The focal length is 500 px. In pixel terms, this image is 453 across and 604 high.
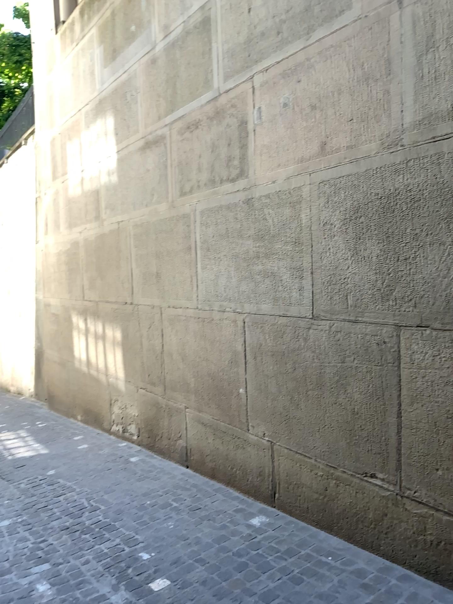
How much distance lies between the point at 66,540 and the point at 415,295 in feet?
9.09

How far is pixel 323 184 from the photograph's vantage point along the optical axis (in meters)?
2.99

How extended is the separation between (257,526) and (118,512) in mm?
1139

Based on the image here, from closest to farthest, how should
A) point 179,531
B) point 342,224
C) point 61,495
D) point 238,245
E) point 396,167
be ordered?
point 396,167, point 342,224, point 179,531, point 238,245, point 61,495

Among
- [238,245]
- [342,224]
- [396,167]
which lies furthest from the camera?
[238,245]

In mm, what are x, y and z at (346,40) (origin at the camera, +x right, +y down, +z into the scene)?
(662, -1443, 2795)

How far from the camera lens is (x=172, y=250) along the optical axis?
4.56 m

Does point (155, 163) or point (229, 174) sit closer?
point (229, 174)

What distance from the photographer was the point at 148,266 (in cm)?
498

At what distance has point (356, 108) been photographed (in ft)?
9.06

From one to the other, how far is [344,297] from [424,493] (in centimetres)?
111

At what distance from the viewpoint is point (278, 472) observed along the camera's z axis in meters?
3.51

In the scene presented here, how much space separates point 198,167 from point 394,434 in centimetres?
258

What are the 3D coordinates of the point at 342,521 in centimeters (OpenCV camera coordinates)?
(69, 133, 303)

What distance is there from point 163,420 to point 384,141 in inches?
133

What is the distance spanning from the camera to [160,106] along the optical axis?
15.2 ft

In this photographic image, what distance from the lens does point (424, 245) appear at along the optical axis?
246 cm

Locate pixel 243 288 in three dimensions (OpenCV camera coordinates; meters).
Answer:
(0.11, -0.09, 3.71)

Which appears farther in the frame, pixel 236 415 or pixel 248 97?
pixel 236 415

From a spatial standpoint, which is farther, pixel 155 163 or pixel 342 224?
pixel 155 163

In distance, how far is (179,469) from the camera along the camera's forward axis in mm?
4555

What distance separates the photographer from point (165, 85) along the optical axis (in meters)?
4.55

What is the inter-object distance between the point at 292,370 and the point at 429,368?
3.36ft
